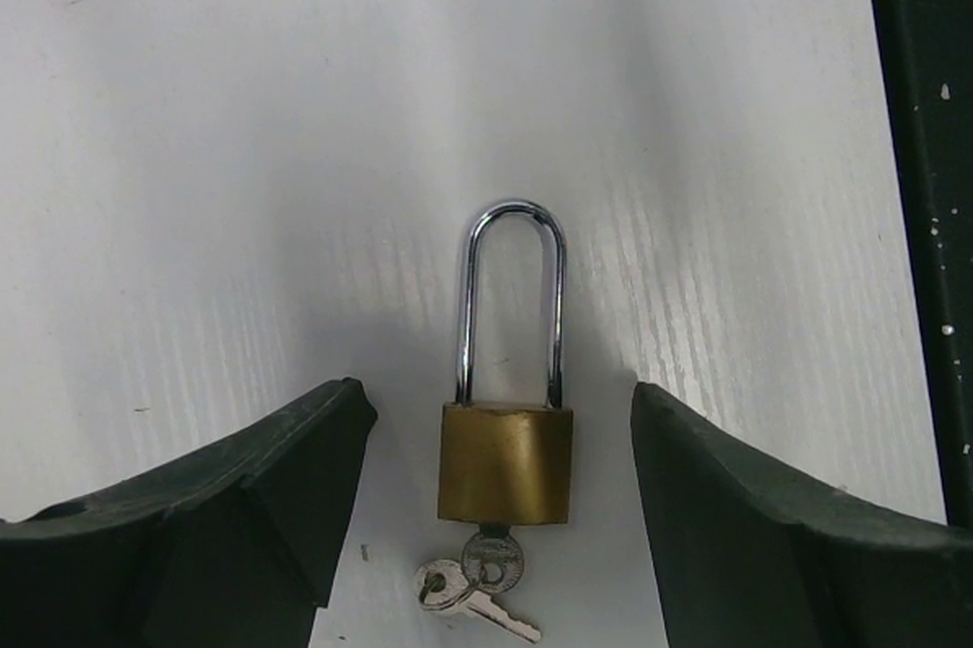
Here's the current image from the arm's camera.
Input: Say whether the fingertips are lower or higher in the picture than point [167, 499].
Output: higher
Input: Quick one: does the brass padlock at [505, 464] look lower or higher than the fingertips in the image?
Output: lower
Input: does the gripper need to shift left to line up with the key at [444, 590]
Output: yes
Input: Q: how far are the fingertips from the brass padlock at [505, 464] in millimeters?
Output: approx 17 mm
